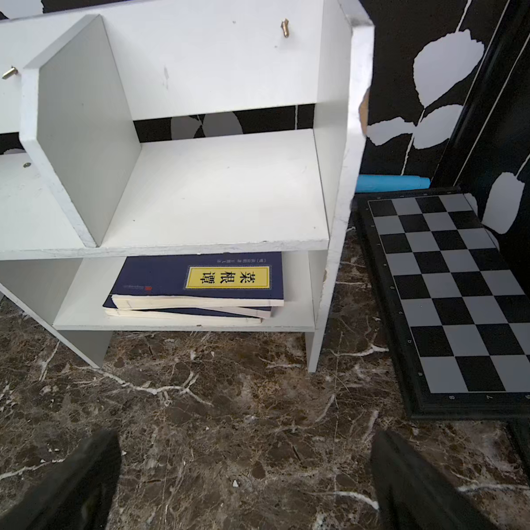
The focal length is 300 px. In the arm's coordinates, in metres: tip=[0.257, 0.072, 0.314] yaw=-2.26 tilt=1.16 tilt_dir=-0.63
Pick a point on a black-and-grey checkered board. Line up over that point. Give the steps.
Black-and-grey checkered board: pixel (463, 294)
Where the gripper would land: (279, 510)
Offset right in the image ~ 0.271 m
Offset up in the image ~ 0.220 m
Image right, in the arm's axes = (cos(yaw), sin(yaw)) = (cos(-2.26), sin(-2.26)) = (-0.636, -0.772)
Image up, in the arm's axes = (-sin(yaw), cos(yaw)) = (0.772, -0.636)
Move = offset right * image right + offset up * image up = 0.271 * (-0.636, -0.772) + 0.220 * (0.772, -0.636) = (-0.003, -0.349) m
Target = tip + move = (0.257, 0.072) + (-0.003, -0.349) = (0.254, -0.277) m
Length of the move = sqrt((-0.003)**2 + (-0.349)**2) = 0.349 m
Already lined up (within 0.02 m)? 0.349 >= 0.02, so no
